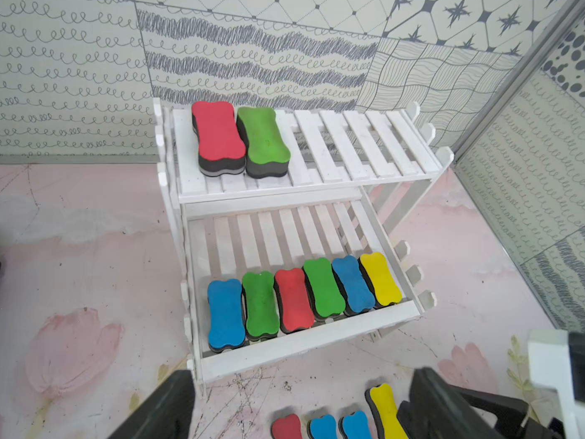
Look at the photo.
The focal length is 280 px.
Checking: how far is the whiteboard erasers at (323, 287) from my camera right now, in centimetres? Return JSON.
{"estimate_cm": 34.7}

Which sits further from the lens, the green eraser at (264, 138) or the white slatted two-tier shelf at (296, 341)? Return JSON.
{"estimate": "white slatted two-tier shelf"}

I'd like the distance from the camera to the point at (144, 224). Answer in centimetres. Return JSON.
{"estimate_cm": 52.0}

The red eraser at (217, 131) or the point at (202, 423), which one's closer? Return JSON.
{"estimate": "red eraser at (217, 131)"}

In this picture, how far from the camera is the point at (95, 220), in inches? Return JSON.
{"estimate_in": 19.9}

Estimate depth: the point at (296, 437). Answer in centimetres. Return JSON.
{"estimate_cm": 37.1}

